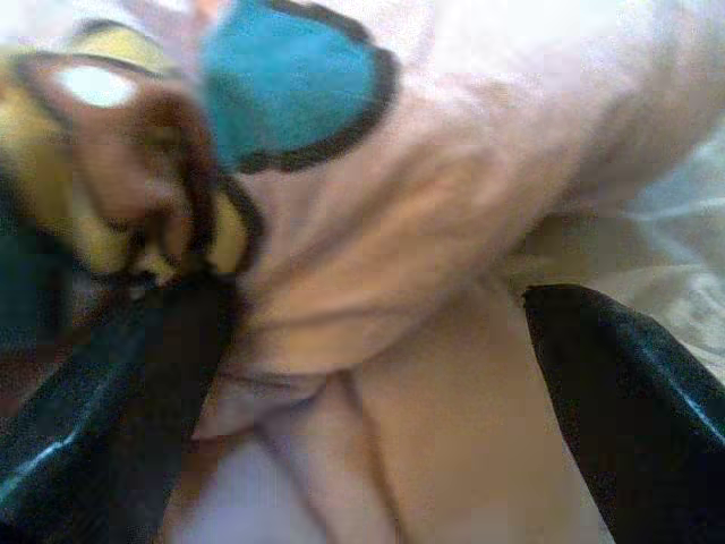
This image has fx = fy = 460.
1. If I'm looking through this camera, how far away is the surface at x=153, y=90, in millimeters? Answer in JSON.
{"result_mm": 69}
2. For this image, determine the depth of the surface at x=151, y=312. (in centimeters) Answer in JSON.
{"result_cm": 7.3}
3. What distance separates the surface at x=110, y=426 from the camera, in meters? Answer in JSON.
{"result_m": 0.059}
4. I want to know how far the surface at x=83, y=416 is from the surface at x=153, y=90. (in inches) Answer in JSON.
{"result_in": 1.9}
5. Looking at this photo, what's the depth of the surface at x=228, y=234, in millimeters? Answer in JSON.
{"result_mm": 85}
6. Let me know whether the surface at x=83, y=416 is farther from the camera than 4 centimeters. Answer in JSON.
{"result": true}
